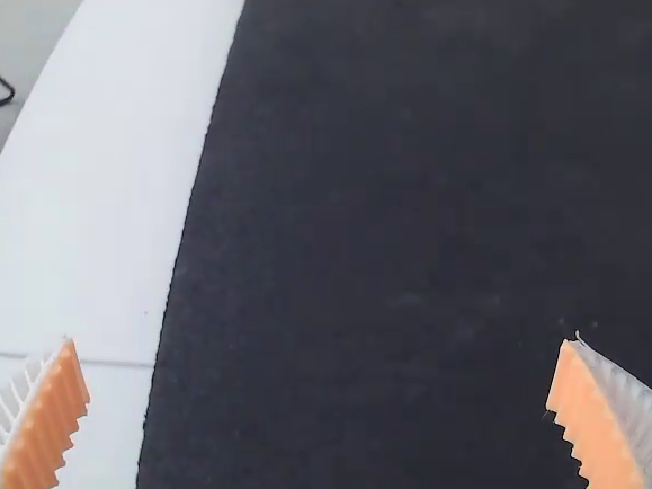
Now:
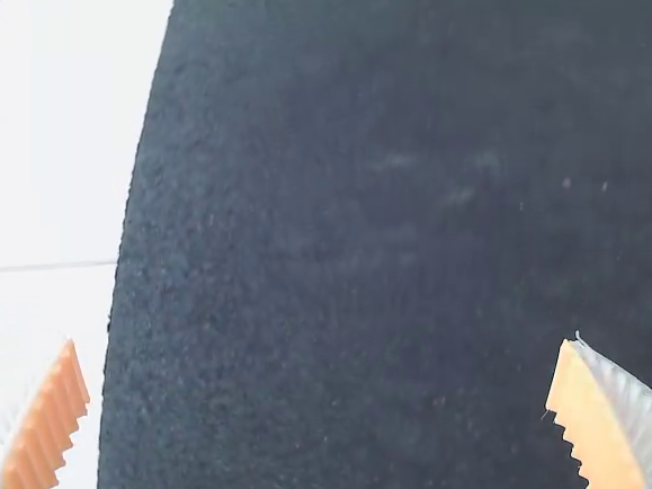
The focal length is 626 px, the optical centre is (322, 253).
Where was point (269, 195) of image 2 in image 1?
[296, 321]
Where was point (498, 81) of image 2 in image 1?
[507, 225]
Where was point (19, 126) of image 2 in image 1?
[57, 221]
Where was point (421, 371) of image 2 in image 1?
[422, 483]
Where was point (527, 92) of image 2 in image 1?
[532, 236]
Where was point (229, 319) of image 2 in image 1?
[255, 429]
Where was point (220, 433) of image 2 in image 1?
out of view
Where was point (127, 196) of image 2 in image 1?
[164, 308]
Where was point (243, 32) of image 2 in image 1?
[277, 159]
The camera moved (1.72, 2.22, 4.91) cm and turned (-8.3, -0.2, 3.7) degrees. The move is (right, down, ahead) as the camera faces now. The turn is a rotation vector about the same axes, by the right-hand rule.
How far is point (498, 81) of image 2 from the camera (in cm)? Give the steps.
Match in image 1: (507, 225)
Lens distortion: too large to triangulate
Depth: about 40.2 cm
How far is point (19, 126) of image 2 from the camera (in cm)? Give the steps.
Match in image 1: (57, 221)
Lens distortion: too large to triangulate
Depth: about 48.5 cm
